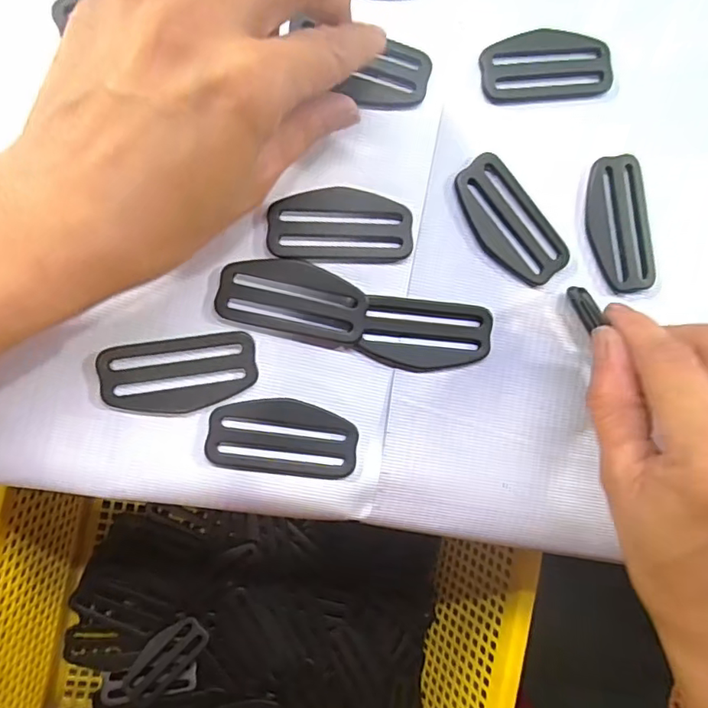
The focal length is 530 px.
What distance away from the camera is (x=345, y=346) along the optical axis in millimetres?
218

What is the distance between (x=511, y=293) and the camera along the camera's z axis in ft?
0.748

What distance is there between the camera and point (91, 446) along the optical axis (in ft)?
0.670

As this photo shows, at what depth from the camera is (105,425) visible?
20.5 cm

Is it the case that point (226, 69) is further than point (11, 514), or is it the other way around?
point (11, 514)

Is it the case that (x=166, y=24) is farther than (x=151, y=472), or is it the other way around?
(x=151, y=472)

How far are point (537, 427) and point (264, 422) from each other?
0.117 metres

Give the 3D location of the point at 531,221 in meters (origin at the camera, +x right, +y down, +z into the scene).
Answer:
(0.076, -0.057, 0.228)

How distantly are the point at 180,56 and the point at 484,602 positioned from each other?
1.137 ft

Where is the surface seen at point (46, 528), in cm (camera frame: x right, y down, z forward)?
(-18.0, 10.2, 30.8)

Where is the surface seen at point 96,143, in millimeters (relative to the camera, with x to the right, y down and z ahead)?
(-68, -55, 139)

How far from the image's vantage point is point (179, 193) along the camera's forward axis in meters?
0.143

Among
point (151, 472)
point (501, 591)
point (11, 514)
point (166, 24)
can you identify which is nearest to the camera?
point (166, 24)

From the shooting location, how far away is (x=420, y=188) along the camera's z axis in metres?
0.223

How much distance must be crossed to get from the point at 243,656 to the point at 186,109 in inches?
14.01

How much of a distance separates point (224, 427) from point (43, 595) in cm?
21.5

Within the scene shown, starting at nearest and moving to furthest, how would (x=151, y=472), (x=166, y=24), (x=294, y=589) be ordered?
(x=166, y=24) < (x=151, y=472) < (x=294, y=589)

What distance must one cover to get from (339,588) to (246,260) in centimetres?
26.4

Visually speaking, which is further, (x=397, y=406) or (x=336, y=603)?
(x=336, y=603)

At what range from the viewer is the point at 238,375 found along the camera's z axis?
21.1cm

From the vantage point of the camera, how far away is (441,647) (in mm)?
376

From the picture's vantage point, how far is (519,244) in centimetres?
22.8

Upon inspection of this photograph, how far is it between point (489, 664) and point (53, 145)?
0.356 m
